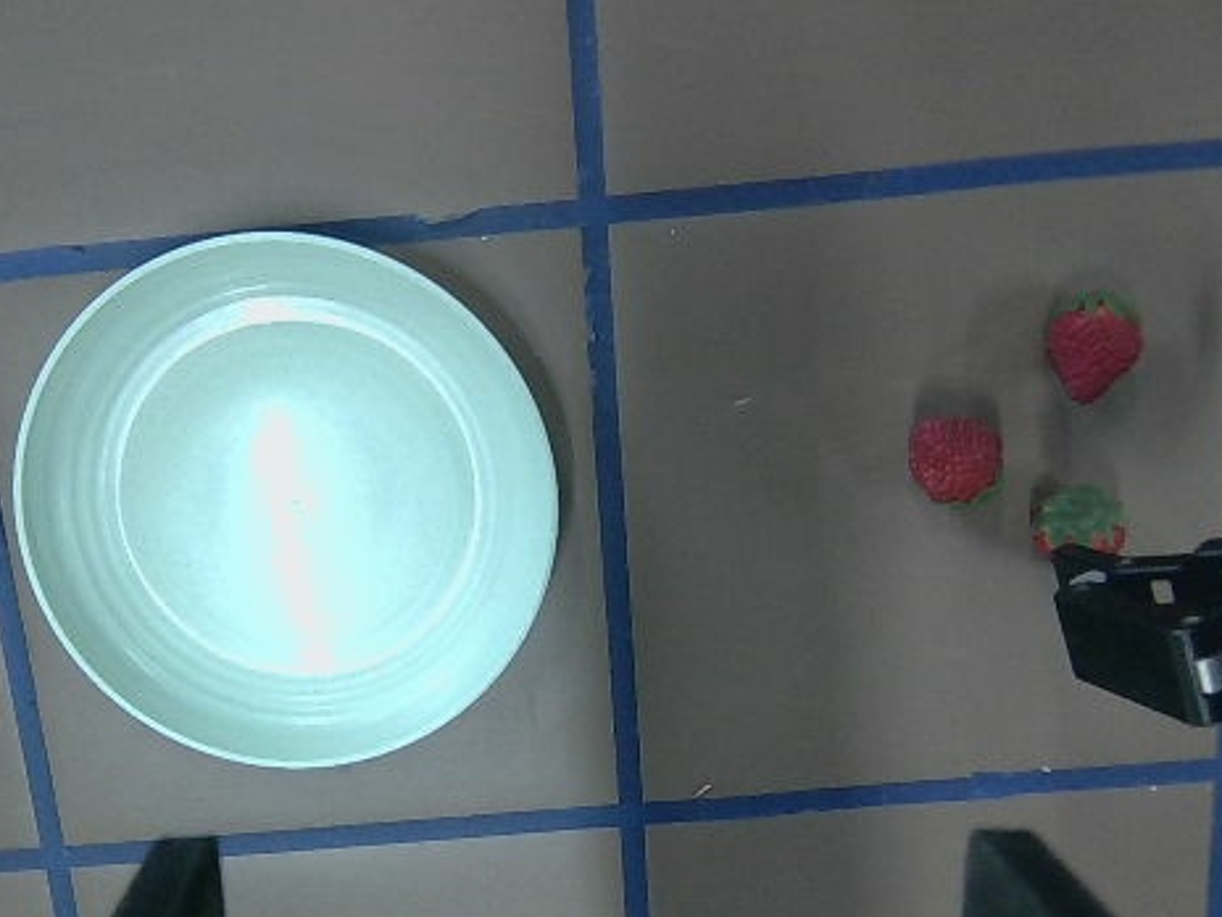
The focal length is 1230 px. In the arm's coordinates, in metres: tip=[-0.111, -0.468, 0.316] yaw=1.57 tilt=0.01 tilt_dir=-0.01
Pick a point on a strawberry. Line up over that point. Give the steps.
Strawberry: pixel (1094, 338)
Spot straight below the gripper: (553, 489)
Gap right in the image: about 0.187 m
Gap up in the image: about 0.051 m
Image right, in the arm's axes = (cos(yaw), sin(yaw)) = (cos(1.57), sin(1.57)) = (0.001, 1.000)
Image up, in the arm's axes = (-sin(yaw), cos(yaw)) = (-1.000, 0.001)
Move = gap right * image right + gap up * image up = 0.187 * (0.001, 1.000) + 0.051 * (-1.000, 0.001) = (-0.051, 0.187) m
Target = tip + move = (-0.111, -0.468) + (-0.051, 0.187) = (-0.162, -0.281) m
Length of the move = sqrt((-0.051)^2 + 0.187^2) = 0.194 m
Lined up to begin with (within 0.02 m)? 0.194 >= 0.02, so no
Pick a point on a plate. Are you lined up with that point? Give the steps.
Plate: pixel (285, 486)
Spot straight below the gripper: (553, 489)
Gap right in the image: about -0.100 m
Gap up in the image: about 0.001 m
Image right, in the arm's axes = (cos(yaw), sin(yaw)) = (cos(1.57), sin(1.57)) = (0.001, 1.000)
Image up, in the arm's axes = (-sin(yaw), cos(yaw)) = (-1.000, 0.001)
Move = gap right * image right + gap up * image up = -0.100 * (0.001, 1.000) + 0.001 * (-1.000, 0.001) = (-0.001, -0.100) m
Target = tip + move = (-0.111, -0.468) + (-0.001, -0.100) = (-0.112, -0.568) m
Length of the move = sqrt((-0.001)^2 + (-0.100)^2) = 0.100 m
Lined up (within 0.02 m)? 0.100 >= 0.02, so no
